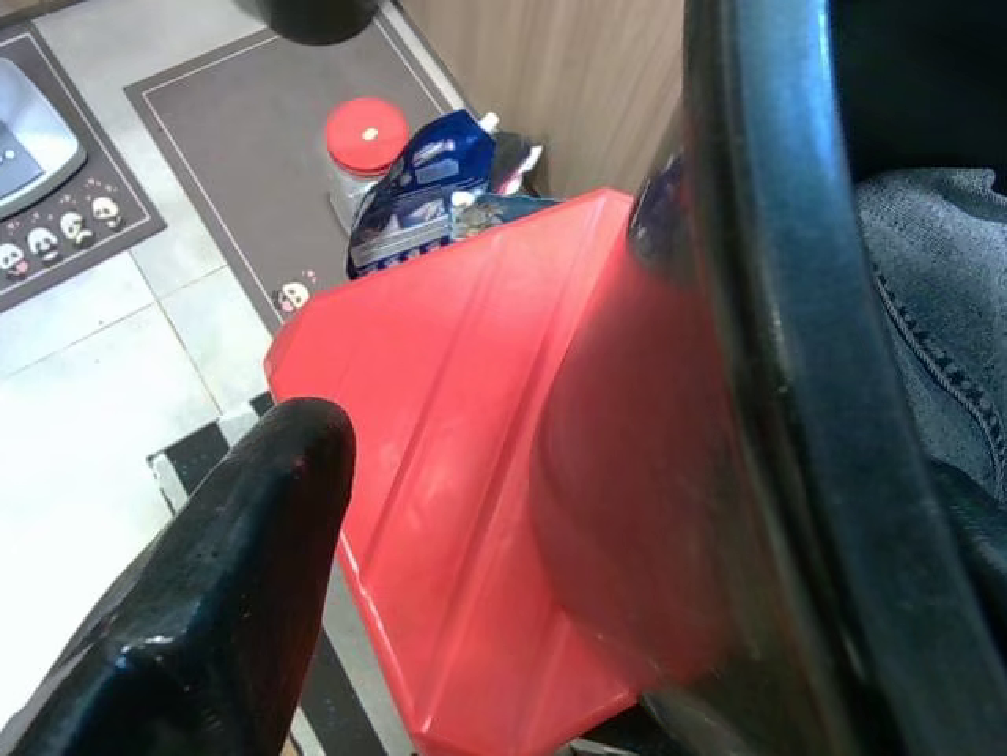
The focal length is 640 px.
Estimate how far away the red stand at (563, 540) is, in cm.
34.1
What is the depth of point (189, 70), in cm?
91.1
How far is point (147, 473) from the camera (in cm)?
77.6
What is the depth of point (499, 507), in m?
0.327
